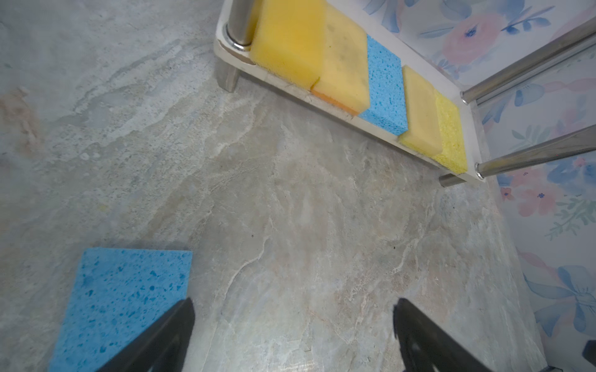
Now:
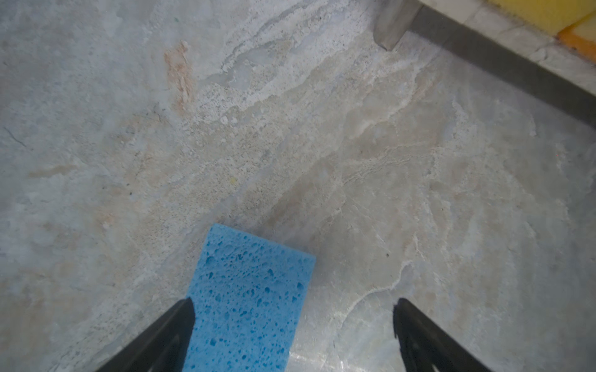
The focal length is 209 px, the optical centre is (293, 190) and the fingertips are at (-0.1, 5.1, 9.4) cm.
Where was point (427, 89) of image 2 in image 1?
[263, 118]
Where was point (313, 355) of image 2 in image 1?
[206, 327]
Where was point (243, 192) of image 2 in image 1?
[116, 215]
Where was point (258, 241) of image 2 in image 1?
[136, 252]
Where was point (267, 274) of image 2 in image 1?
[150, 276]
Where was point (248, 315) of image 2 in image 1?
[136, 314]
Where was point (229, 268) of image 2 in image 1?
[111, 281]
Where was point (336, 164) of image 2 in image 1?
[202, 178]
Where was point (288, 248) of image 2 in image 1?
[168, 250]
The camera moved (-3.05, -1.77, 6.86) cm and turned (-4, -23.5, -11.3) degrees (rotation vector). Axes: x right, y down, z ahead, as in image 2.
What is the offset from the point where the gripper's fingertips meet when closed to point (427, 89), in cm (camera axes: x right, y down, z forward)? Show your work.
Match in image 1: (263, 118)
Lens distortion: small
Corrected for the turn = (263, 118) rotated by (4, 23.5, 11.3) degrees = (368, 102)
Disparity in x = 368 - 427 = -59 px
Pixels from centre = 368 - 293 = 75 px
Depth = (focal length · move right - pixels from centre · move ahead) / disparity = (209 · (-3.05) - 75 · 6.86) / (-59) = (-637.45 - 514.5) / (-59) = -1151.95 / (-59) = 19.5 cm
Right of the camera ≈ 12.6 cm
Down from the camera ≈ -8.9 cm
Offset = (right, down, depth) - fingertips = (12.6, -8.9, 19.5) - (-0.1, 5.1, 9.4) = (12.7, -14.0, 10.1) cm
Between the fingers? no
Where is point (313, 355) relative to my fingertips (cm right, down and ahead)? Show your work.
Match in image 1: (206, 327)
Lens distortion: small
Corrected for the turn = (206, 327) rotated by (4, 23.5, 11.3) degrees = (277, 286)
Disparity in y = 286 - 355 = -69 px
Pixels from centre = 286 - 190 = 96 px
Depth = (focal length · move down - pixels from centre · move ahead) / disparity = (209 · (-1.77) - 96 · 6.86) / (-69) = (-369.93 - 658.56) / (-69) = -1028.49 / (-69) = 14.9 cm
Right of the camera ≈ 1.5 cm
Down from the camera ≈ 11.0 cm
Offset = (right, down, depth) - fingertips = (1.5, 11.0, 14.9) - (-0.1, 5.1, 9.4) = (1.6, 5.9, 5.5) cm
Between the fingers? no
